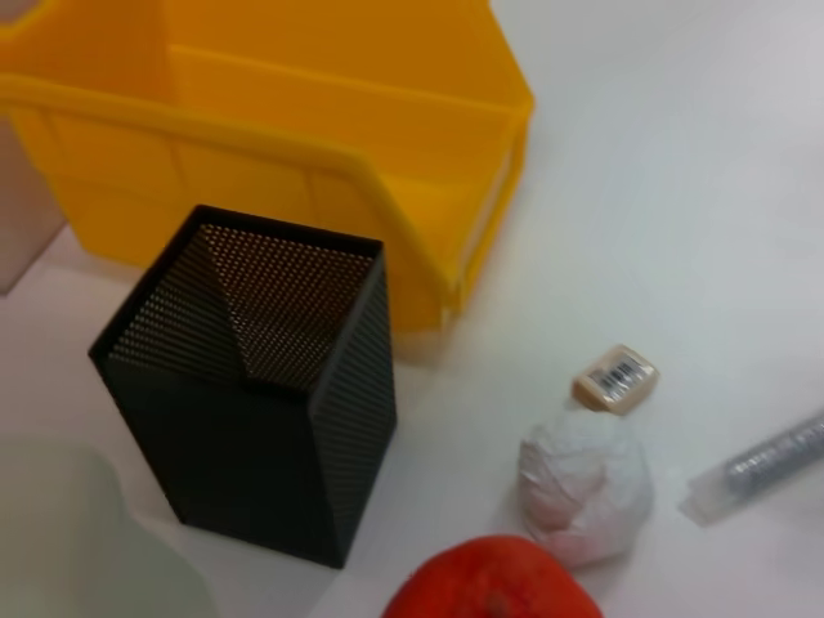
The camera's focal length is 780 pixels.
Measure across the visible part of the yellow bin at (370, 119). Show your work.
Real size ~ 23.4 cm
Edges: (36, 165), (522, 165)
Apparent size = 522 - 36 = 486 px
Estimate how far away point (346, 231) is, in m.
0.319
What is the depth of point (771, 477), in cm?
31.7
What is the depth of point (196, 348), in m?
0.292
